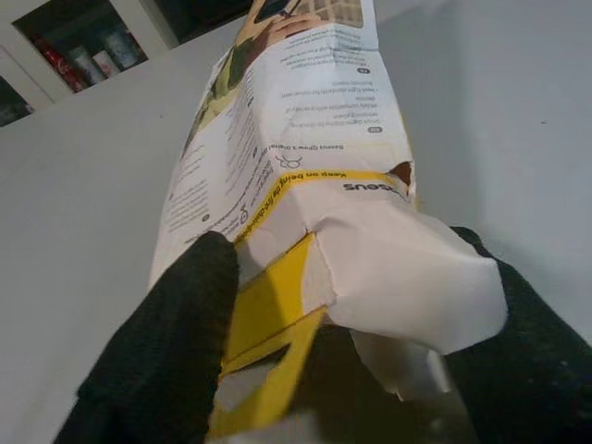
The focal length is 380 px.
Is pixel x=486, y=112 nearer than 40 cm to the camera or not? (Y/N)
Y.
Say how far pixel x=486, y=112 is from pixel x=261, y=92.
10 cm.
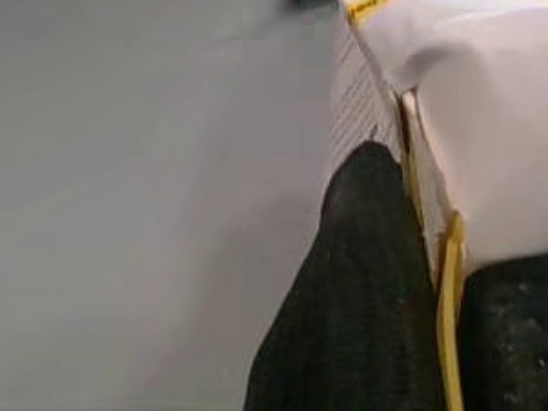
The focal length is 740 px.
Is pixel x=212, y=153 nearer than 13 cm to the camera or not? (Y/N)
N.
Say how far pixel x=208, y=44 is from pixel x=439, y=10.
36 cm.
